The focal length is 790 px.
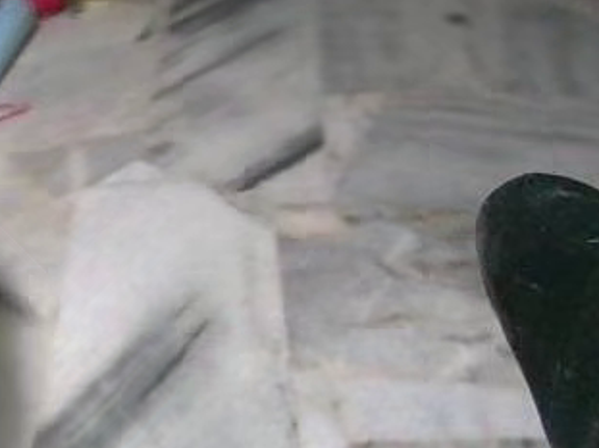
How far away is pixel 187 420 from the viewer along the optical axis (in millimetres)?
933

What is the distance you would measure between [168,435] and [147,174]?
45.5 centimetres

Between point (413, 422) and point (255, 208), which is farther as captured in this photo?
point (255, 208)

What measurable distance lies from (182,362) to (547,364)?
3.043 ft

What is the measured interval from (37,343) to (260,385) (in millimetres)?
294

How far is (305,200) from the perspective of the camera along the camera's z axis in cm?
120.0

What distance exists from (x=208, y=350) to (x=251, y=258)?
167 millimetres

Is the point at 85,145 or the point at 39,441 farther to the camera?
the point at 85,145

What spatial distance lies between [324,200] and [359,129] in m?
0.183

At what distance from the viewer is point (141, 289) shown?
1.064 m

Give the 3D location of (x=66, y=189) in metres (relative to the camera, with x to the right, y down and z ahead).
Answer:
(-0.366, -0.053, 1.193)

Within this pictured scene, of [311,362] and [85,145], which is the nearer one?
[311,362]

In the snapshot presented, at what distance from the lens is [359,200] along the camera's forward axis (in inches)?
47.48

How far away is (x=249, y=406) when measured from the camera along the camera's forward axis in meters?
0.952

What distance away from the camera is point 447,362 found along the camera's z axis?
1.018 meters

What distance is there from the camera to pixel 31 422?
3.004 feet

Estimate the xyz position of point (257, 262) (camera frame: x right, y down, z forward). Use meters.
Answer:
(-0.062, 0.054, 1.111)

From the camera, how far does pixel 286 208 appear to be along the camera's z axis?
1.188 m

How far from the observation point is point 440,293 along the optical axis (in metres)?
1.093

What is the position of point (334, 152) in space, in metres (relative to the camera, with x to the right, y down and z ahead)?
(0.052, -0.115, 1.281)

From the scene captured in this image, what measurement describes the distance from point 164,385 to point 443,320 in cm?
37.1
